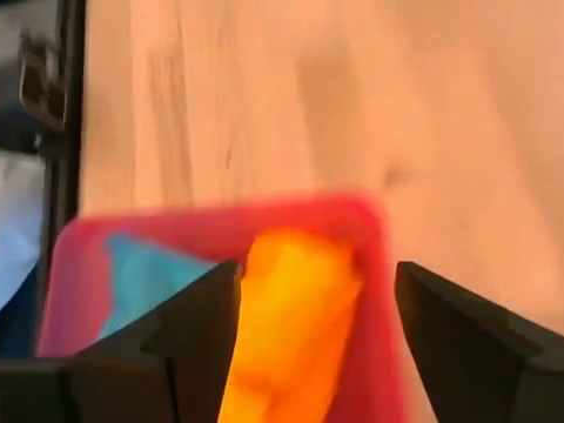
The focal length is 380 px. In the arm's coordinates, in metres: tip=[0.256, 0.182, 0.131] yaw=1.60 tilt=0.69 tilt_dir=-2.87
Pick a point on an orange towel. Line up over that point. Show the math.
Orange towel: pixel (302, 281)
Going straight down, the gripper lands at: (347, 304)
Gap right in the image: about -0.023 m
Gap up in the image: about 0.011 m
Image right, in the arm's axes = (cos(yaw), sin(yaw)) = (cos(1.60), sin(1.60)) = (-0.029, 1.000)
Image up, in the arm's axes = (-sin(yaw), cos(yaw)) = (-1.000, -0.029)
Move = gap right * image right + gap up * image up = -0.023 * (-0.029, 1.000) + 0.011 * (-1.000, -0.029) = (-0.010, -0.023) m
Target = tip + move = (0.256, 0.182) + (-0.010, -0.023) = (0.246, 0.159) m
Distance to move = sqrt((-0.010)^2 + (-0.023)^2) = 0.025 m
Lined up already (within 0.02 m)? 0.025 >= 0.02, so no
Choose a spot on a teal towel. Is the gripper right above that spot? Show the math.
Teal towel: pixel (155, 270)
Going straight down, the gripper lands at: (347, 304)
Gap right in the image: about -0.109 m
Gap up in the image: about 0.019 m
Image right, in the arm's axes = (cos(yaw), sin(yaw)) = (cos(1.60), sin(1.60)) = (-0.029, 1.000)
Image up, in the arm's axes = (-sin(yaw), cos(yaw)) = (-1.000, -0.029)
Move = gap right * image right + gap up * image up = -0.109 * (-0.029, 1.000) + 0.019 * (-1.000, -0.029) = (-0.016, -0.110) m
Target = tip + move = (0.256, 0.182) + (-0.016, -0.110) = (0.240, 0.072) m
Distance to move = sqrt((-0.016)^2 + (-0.110)^2) = 0.111 m
Lined up (within 0.02 m)? 0.111 >= 0.02, so no
